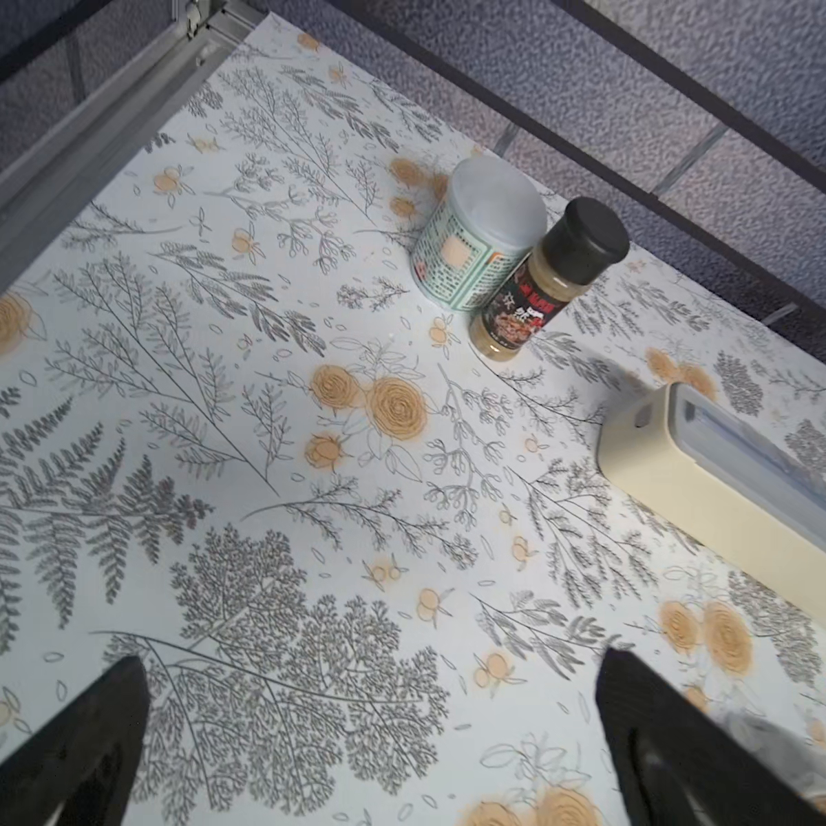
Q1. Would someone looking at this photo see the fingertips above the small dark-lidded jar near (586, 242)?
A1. No.

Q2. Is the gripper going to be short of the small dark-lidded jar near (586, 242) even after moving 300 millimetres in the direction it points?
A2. No

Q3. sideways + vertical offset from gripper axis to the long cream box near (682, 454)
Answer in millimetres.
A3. Move 184 millimetres right and 57 millimetres down.

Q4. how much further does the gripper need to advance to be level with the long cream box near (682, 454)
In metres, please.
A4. About 0.171 metres, forward only.

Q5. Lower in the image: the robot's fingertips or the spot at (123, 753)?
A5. The spot at (123, 753) is lower in the image.

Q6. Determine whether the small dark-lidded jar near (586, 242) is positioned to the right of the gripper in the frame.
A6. Yes

